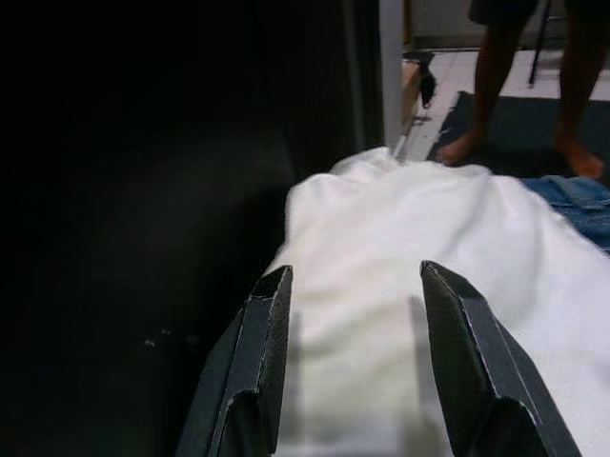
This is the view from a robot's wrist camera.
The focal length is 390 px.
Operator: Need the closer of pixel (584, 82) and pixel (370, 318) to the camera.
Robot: Pixel (370, 318)
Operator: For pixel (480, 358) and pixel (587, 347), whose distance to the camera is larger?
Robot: Pixel (587, 347)
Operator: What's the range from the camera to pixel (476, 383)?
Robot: 73 mm
